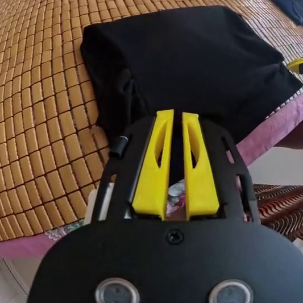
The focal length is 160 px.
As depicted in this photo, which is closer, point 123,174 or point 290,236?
point 123,174

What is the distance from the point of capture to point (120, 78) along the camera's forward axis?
252 millimetres

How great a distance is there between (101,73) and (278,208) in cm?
50.8

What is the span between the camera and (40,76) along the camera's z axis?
0.861ft

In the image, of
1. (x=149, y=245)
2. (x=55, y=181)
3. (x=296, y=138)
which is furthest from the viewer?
(x=296, y=138)

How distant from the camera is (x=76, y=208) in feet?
0.790

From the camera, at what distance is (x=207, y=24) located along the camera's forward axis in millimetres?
300

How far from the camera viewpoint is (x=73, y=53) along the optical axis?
0.273 metres

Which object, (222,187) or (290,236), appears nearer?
(222,187)

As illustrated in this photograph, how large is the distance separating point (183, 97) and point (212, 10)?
0.319 m

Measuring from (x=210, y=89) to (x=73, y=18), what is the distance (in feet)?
1.243

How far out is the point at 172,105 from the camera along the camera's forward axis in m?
0.268

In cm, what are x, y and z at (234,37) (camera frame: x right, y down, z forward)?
(20.8, -28.8, 30.2)

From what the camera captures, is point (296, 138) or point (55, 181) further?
point (296, 138)

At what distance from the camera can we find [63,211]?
23.9 centimetres

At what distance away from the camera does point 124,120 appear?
0.822ft

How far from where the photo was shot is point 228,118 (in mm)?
275

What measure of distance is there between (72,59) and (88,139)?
16.9cm

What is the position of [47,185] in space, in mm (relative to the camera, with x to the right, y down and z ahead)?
(-174, 65, 243)

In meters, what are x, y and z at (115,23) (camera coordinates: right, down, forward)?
(-0.095, -0.275, 0.278)

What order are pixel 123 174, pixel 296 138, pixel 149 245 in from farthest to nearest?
pixel 296 138 > pixel 123 174 > pixel 149 245

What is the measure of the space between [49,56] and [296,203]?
27.47 inches

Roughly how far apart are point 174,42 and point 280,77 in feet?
0.973
